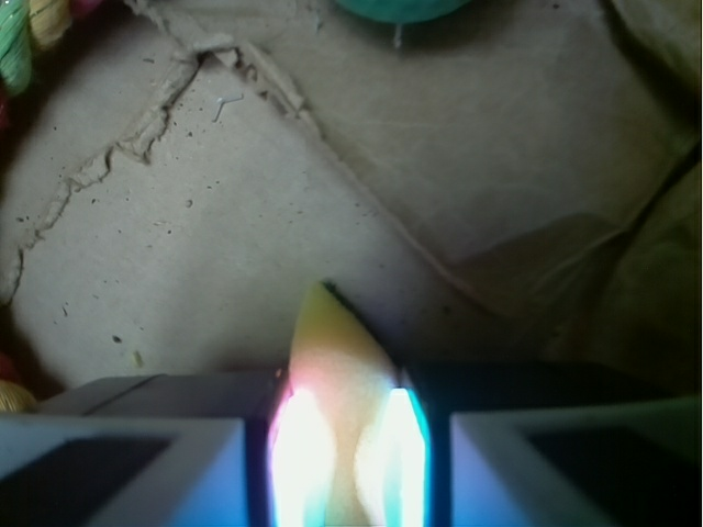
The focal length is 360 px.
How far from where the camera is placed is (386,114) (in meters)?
0.07

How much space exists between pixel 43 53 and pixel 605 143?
0.12 meters

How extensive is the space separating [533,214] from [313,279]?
0.05 m

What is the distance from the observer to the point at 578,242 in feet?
0.23

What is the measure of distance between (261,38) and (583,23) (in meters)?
0.07

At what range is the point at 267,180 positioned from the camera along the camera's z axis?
0.07m

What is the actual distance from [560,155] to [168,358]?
91mm

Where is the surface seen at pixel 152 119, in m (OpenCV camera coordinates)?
(-0.038, -0.031, 0.073)

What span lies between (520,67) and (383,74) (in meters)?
0.03

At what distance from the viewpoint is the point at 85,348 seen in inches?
3.02

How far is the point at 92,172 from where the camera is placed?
0.07 m

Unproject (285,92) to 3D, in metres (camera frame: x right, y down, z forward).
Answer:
(-0.010, -0.035, 0.071)

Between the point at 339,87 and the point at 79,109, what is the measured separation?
5.6 cm

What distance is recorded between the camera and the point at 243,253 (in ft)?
0.25

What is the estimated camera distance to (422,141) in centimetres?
7.1

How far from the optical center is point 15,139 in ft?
0.25

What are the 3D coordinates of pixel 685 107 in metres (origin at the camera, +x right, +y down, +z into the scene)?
(0.073, -0.034, 0.066)

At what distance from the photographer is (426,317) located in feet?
0.24
